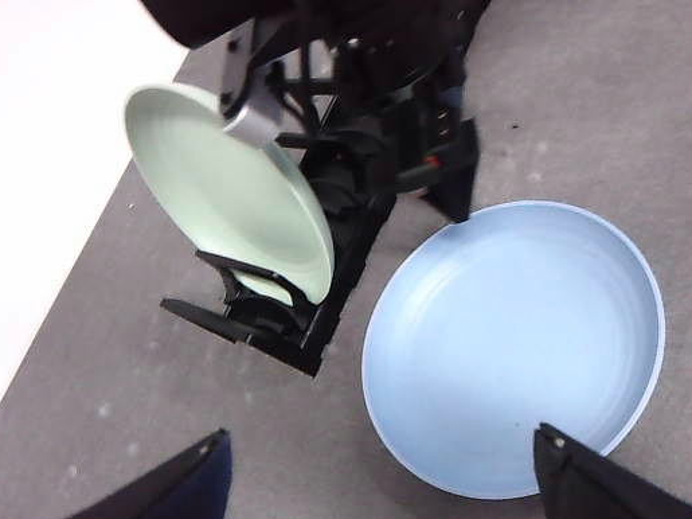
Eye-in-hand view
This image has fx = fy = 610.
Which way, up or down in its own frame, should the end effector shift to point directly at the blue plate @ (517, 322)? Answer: Move down.
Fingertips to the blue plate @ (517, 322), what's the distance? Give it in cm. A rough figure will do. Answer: 29 cm in a straight line.
